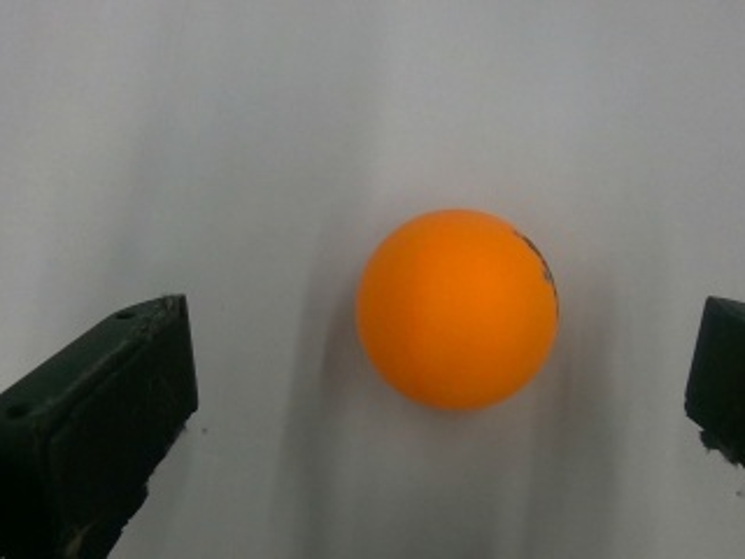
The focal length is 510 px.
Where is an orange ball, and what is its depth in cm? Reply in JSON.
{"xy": [459, 306], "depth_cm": 9.0}
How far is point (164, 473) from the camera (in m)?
0.13
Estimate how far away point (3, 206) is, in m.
0.15
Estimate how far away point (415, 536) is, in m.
0.12
